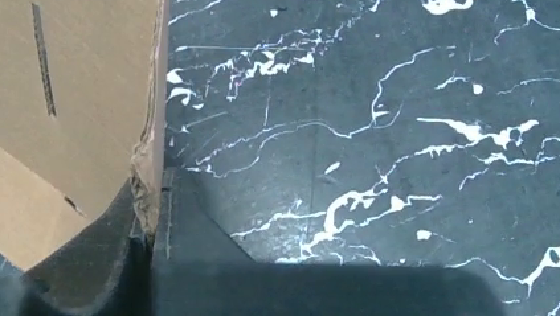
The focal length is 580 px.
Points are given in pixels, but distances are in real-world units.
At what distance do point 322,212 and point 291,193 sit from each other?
0.019 m

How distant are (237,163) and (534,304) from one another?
17.0 cm

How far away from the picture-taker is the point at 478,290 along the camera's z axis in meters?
0.036

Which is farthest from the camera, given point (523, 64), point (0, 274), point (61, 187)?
point (523, 64)

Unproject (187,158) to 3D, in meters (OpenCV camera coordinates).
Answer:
(-0.055, 0.000, 0.334)

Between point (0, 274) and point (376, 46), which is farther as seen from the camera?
point (376, 46)

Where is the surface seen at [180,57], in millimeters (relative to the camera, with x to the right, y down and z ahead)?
(-62, -62, 348)

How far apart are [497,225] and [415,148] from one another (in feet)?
0.189

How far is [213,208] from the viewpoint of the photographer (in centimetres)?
32.9

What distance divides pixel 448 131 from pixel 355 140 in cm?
5.2

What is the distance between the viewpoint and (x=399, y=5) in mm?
358

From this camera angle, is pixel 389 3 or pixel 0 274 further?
pixel 389 3

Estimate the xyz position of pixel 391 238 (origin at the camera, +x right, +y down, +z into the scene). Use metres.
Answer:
(0.058, 0.043, 0.328)

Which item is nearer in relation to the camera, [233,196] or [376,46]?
[233,196]

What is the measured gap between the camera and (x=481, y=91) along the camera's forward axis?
13.69 inches

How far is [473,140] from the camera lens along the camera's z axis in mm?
341

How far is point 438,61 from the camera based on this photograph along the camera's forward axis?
35.1cm

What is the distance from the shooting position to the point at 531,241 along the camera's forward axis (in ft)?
1.085

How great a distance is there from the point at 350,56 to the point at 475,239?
0.403 feet

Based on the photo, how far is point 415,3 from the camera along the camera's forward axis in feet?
1.177

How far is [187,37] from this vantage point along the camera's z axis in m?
0.351

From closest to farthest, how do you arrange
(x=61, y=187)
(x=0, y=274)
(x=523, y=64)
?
(x=61, y=187) → (x=0, y=274) → (x=523, y=64)

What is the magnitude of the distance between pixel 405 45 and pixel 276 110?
0.087 metres
